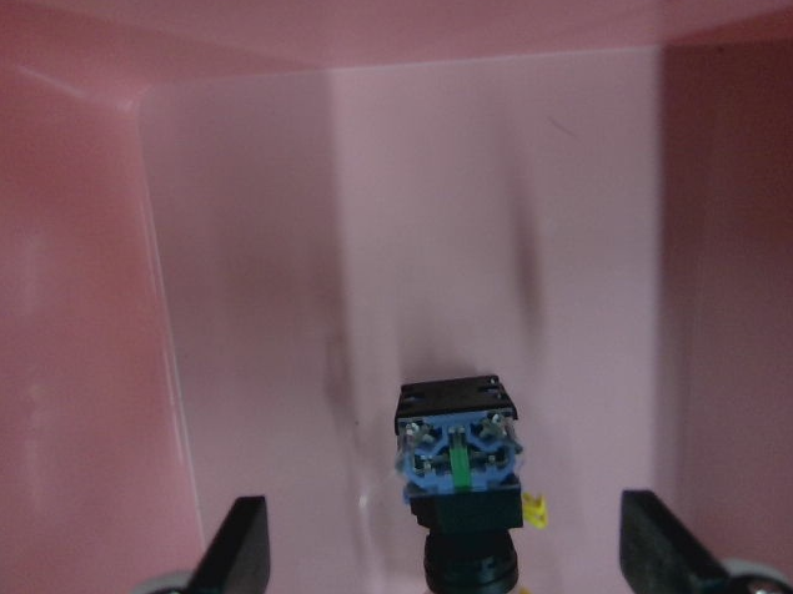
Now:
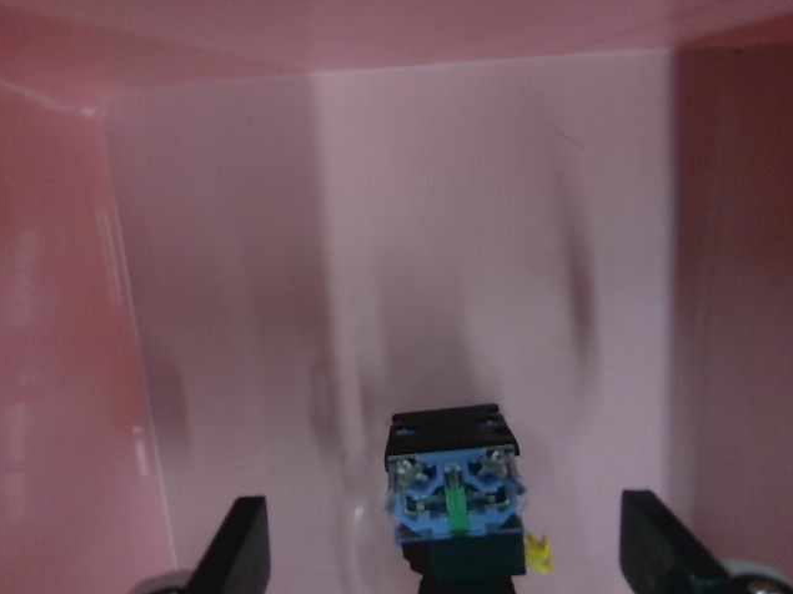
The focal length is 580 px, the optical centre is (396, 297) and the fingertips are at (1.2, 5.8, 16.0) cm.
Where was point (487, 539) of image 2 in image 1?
[488, 495]
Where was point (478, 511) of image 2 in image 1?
[479, 469]
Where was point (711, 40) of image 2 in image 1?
[697, 38]
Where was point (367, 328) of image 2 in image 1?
[378, 307]
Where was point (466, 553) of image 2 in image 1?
[468, 508]
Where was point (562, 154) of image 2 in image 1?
[558, 145]
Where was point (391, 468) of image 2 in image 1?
[401, 430]
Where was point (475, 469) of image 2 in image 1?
[477, 431]
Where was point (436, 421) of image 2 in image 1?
[441, 390]
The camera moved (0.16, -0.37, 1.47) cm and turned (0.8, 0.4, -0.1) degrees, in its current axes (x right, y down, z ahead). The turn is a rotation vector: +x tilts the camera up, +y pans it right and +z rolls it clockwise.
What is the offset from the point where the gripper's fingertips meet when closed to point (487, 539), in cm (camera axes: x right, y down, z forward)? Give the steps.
Same point in image 1: (488, 495)
Lens distortion: small
With the camera's turn undone = (488, 495) rotated by (-0.8, -0.4, 0.1) degrees = (484, 504)
Shift in y = 504 − 539 = -35 px
Pixels from centre = 504 − 297 = 207 px
Depth = (focal length × move down − pixels from centre × move ahead) / shift = (580 × (-0.37) − 207 × 1.47) / (-35) = (-214.6 − 304.29) / (-35) = -518.89 / (-35) = 14.8 cm
Right of the camera = (x − centre x) × depth / focal length = (487 − 396) × 14.8 / 580 = 2.3 cm
Down from the camera = (y − centre y) × depth / focal length = (539 − 297) × 14.8 / 580 = 6.2 cm
Offset = (right, down, depth) − fingertips = (2.3, 6.2, 14.8) − (1.2, 5.8, 16.0) = (1.1, 0.4, -1.2) cm
Between the fingers? yes
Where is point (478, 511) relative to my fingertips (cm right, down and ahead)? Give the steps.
Same point in image 1: (479, 469)
Lens distortion: small
With the camera's turn undone = (479, 469) rotated by (-0.8, -0.4, 0.1) degrees = (475, 478)
Shift in y = 478 − 511 = -33 px
Pixels from centre = 478 − 297 = 181 px
Depth = (focal length × move down − pixels from centre × move ahead) / shift = (580 × (-0.37) − 181 × 1.47) / (-33) = (-214.6 − 266.07) / (-33) = -480.67 / (-33) = 14.6 cm
Right of the camera = (x − centre x) × depth / focal length = (478 − 396) × 14.6 / 580 = 2.1 cm
Down from the camera = (y − centre y) × depth / focal length = (511 − 297) × 14.6 / 580 = 5.4 cm
Offset = (right, down, depth) − fingertips = (2.1, 5.4, 14.6) − (1.2, 5.8, 16.0) = (0.9, -0.4, -1.4) cm
Between the fingers? yes
